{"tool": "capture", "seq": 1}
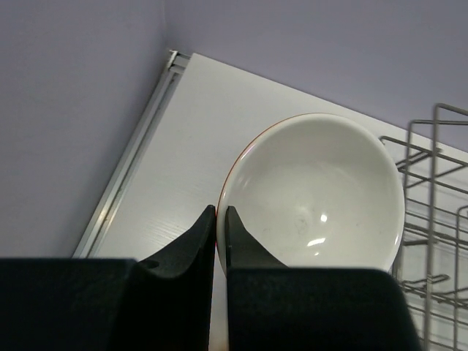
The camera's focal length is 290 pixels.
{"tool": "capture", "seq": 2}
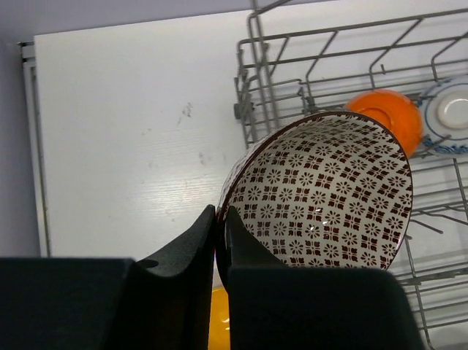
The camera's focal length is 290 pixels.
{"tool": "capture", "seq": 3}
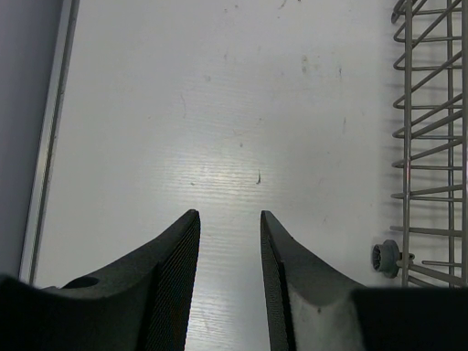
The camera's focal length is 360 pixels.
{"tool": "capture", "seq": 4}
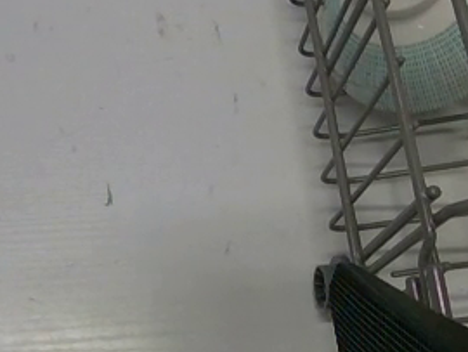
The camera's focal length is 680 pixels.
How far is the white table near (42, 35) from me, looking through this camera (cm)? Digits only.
45.9
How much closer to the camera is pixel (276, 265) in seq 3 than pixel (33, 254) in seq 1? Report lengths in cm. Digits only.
25.3
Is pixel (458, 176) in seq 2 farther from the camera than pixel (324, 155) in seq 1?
Yes
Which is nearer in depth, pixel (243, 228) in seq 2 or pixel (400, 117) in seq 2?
pixel (243, 228) in seq 2
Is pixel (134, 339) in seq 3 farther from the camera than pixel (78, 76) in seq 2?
No
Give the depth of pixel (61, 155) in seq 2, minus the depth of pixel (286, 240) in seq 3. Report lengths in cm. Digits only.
35.9
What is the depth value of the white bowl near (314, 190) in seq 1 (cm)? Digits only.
19.3
